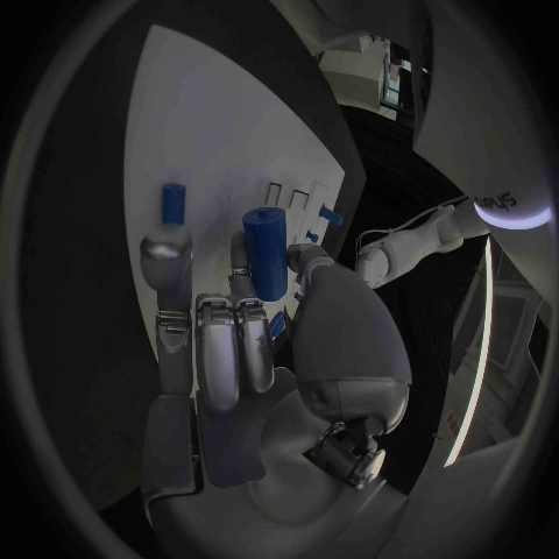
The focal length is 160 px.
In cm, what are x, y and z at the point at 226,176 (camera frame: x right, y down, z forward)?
(-3.8, -6.4, 10.9)

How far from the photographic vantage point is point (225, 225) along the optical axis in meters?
0.13

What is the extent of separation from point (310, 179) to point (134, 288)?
228mm

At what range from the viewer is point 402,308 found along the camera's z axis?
2.588ft

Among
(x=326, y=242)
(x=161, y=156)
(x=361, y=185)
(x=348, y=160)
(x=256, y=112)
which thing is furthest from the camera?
(x=361, y=185)

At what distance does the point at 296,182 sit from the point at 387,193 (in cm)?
129.7

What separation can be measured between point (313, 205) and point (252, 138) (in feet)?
0.51

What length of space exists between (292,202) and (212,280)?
0.11m

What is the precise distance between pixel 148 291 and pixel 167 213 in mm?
54

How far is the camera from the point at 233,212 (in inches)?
5.13

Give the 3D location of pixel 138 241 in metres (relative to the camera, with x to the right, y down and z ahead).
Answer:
(-0.087, -0.019, 0.076)

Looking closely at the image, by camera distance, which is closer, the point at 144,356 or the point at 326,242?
the point at 144,356

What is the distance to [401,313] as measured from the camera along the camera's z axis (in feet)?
2.58

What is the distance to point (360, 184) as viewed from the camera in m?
0.51

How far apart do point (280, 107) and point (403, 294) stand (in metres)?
1.08

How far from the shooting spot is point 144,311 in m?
0.10

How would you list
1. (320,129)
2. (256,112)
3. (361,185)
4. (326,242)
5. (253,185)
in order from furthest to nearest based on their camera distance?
(361,185)
(326,242)
(320,129)
(253,185)
(256,112)

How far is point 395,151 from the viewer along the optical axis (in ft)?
2.80

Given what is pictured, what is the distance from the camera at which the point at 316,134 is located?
0.17 meters

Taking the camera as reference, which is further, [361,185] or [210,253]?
[361,185]

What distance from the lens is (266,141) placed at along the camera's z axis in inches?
4.75

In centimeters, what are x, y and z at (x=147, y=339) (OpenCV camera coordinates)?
(-11.5, 4.4, 10.9)

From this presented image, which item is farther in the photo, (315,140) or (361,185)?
(361,185)
